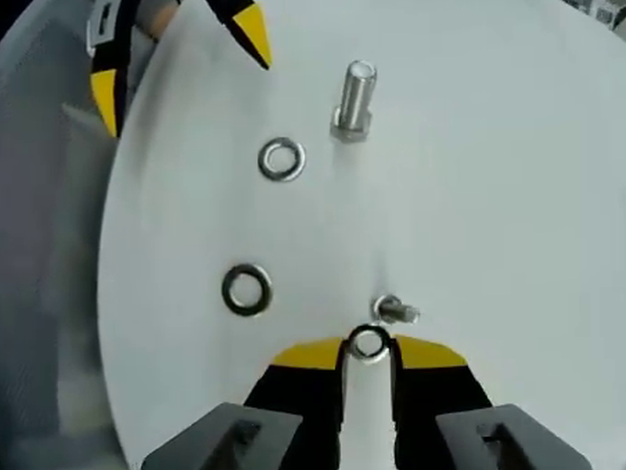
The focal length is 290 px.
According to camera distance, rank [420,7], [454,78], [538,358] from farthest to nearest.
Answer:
[420,7] > [454,78] > [538,358]

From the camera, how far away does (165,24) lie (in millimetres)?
255

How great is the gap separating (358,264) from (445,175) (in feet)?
0.325

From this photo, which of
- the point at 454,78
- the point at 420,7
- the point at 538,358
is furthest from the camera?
the point at 420,7

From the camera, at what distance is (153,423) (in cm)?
17.7

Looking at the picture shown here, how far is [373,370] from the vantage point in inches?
7.29

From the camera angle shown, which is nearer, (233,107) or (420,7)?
(233,107)

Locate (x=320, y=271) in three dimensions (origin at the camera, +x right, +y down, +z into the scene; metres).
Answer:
(0.005, 0.024, 0.199)

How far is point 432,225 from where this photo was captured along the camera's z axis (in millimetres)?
204

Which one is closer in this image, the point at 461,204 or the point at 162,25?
the point at 461,204

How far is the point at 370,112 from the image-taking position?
22.1cm

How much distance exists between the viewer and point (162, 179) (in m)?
0.213

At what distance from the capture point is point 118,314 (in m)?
0.194

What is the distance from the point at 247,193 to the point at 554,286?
0.270 m

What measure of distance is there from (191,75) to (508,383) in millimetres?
388

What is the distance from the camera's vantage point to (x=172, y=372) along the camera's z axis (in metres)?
0.186

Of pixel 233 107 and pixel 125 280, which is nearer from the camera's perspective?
pixel 125 280

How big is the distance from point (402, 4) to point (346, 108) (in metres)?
0.205

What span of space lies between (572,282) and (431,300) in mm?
154

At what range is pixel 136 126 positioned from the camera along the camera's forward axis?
0.224m

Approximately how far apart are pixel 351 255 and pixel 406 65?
18.4 cm

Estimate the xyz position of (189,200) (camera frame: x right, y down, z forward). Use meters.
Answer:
(-0.095, -0.024, 0.209)

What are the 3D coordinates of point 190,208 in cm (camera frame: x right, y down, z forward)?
(-9.3, -1.8, 20.8)
